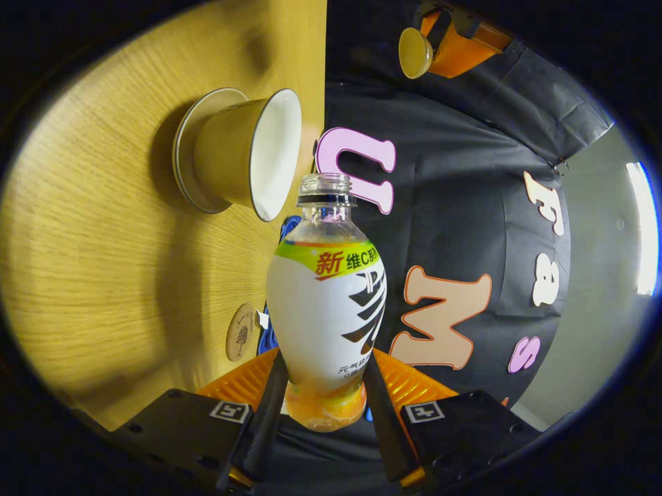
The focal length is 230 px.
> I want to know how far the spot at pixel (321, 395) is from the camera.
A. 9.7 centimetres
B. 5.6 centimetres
A
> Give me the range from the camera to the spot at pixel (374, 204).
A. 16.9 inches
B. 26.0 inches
B
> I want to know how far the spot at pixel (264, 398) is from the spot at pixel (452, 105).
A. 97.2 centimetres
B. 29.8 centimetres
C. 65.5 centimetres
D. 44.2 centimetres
A
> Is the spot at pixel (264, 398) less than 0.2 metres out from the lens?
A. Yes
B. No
A
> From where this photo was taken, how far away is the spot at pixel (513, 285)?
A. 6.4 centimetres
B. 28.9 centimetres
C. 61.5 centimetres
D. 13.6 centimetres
C
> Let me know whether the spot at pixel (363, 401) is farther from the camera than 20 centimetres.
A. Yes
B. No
B
